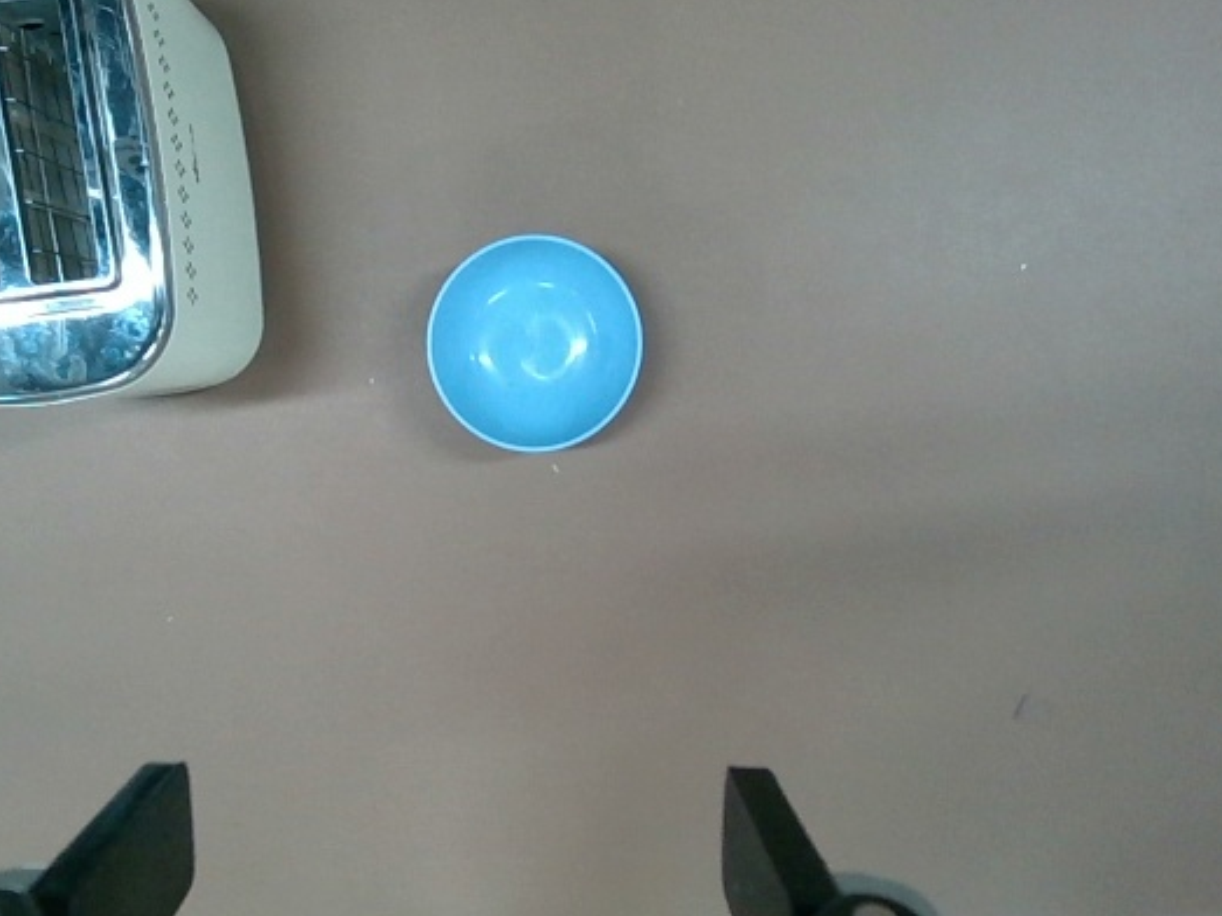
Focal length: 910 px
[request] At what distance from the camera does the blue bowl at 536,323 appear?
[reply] 59.7 centimeters
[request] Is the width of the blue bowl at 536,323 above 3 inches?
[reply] Yes
